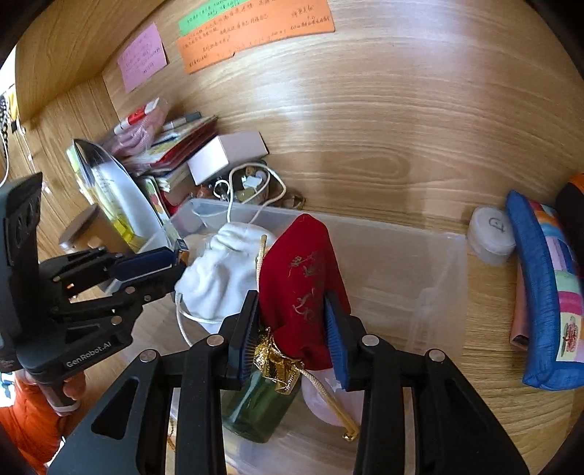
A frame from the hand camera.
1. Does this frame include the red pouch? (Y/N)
Y
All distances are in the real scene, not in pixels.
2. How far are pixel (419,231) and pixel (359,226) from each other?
41 mm
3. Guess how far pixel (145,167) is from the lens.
224 mm
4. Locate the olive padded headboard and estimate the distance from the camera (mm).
I don't see any olive padded headboard in this image.
